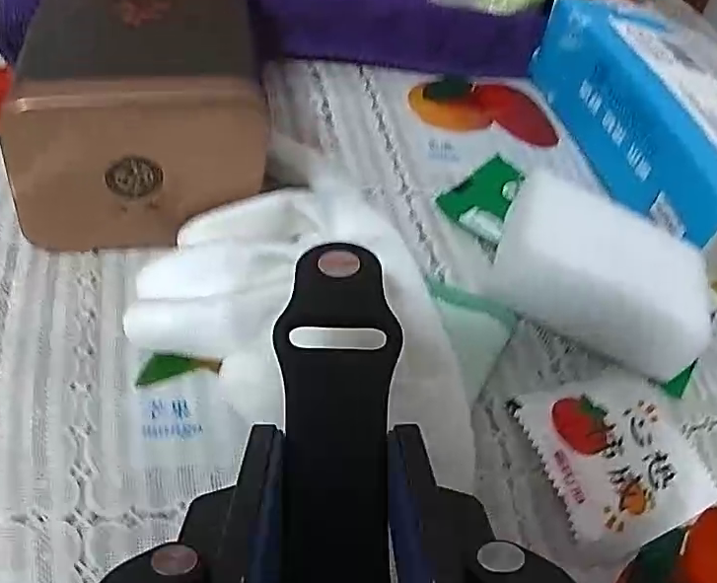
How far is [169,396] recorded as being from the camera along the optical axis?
0.547 feet

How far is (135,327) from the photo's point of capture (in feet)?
0.556

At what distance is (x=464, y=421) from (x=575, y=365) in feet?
0.204

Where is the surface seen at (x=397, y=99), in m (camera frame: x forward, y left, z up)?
(0.283, -0.020, 0.093)

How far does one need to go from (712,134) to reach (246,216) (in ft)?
0.672

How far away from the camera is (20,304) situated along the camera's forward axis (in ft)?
0.562

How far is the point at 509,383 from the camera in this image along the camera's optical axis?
0.198m

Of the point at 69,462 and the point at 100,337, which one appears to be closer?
the point at 69,462

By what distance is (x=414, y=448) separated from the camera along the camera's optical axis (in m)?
0.112

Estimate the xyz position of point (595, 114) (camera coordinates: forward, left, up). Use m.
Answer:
(0.279, -0.119, 0.088)

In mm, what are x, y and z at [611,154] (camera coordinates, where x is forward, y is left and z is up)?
(272, -124, 66)

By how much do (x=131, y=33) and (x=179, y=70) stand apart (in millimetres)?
26

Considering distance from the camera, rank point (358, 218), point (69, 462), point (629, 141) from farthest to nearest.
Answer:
point (629, 141) > point (358, 218) > point (69, 462)

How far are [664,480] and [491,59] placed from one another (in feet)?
0.761

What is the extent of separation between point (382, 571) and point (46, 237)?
0.148m

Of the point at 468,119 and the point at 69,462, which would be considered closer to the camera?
the point at 69,462

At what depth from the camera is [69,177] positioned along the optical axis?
0.165 metres

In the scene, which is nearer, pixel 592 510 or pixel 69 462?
pixel 69 462

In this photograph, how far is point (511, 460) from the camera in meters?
0.180

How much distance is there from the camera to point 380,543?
108 mm

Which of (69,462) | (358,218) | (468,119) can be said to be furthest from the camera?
(468,119)

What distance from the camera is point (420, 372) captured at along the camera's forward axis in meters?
0.172

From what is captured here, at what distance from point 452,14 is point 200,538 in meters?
0.277
